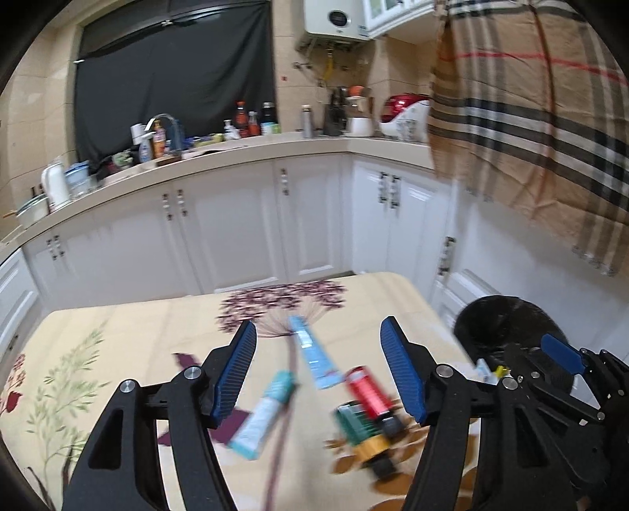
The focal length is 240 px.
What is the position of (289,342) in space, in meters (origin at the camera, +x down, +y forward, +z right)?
(0.087, 0.254, -0.031)

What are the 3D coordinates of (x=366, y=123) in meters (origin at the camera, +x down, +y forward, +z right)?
(-0.726, 1.077, 0.251)

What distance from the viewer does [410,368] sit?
0.266 ft

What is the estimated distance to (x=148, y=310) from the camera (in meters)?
0.302

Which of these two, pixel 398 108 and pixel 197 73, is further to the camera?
pixel 197 73

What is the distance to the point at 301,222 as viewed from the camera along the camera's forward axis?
3.599ft

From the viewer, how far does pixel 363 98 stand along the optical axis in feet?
3.400

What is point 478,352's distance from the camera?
15.29 inches

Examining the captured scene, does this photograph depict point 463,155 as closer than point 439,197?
Yes

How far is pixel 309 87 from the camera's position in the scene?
1233mm

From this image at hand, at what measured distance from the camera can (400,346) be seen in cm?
9.4

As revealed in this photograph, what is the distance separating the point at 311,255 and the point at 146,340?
3.252 ft

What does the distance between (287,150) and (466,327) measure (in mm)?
874

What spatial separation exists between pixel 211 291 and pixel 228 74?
132.9 cm

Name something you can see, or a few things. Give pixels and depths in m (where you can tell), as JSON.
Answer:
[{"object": "red can", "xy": [367, 391], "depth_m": 0.177}, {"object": "teal-capped white tube", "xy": [263, 412], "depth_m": 0.172}, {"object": "cluttered counter", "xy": [177, 145], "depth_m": 1.108}, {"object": "light blue tube", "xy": [314, 358], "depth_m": 0.224}, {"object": "plaid cloth", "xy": [530, 117]}, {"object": "floral cloth", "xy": [117, 337], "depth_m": 0.247}]

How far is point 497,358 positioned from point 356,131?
1.154 metres

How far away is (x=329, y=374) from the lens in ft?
0.694
